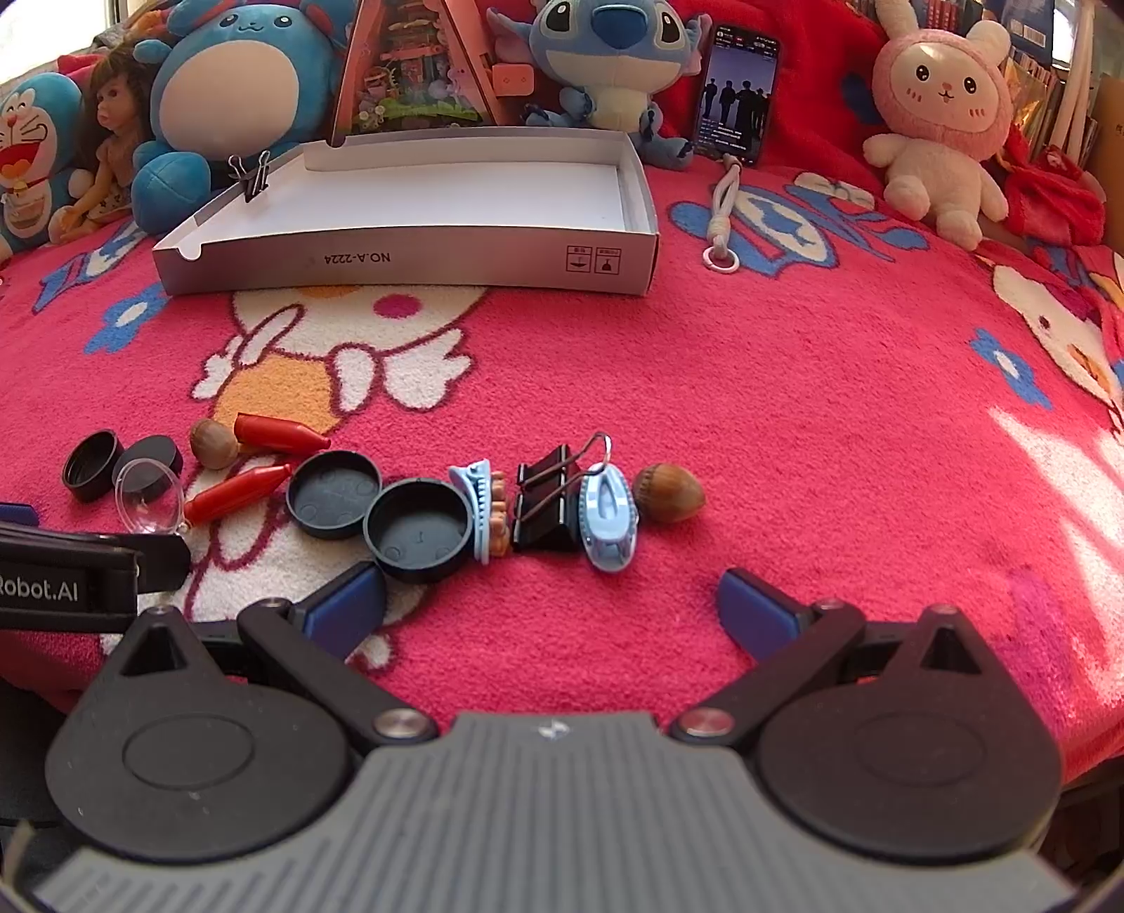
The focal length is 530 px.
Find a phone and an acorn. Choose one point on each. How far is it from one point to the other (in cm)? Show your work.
Phone: at (735, 92), depth ~ 44.0 cm
Acorn: at (669, 492), depth ~ 16.0 cm
Gap across the image ~ 42.1 cm
Depth gap = 44.0 - 16.0 = 28.0 cm
Straight-line distance = sqrt(gap across the image**2 + depth gap**2) = sqrt(42.1**2 + 28.0**2) = 50.6 cm
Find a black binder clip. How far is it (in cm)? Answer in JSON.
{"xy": [549, 506], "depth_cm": 15.9}
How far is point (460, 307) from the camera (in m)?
0.25
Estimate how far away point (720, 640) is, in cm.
13.8
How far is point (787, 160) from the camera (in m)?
0.46
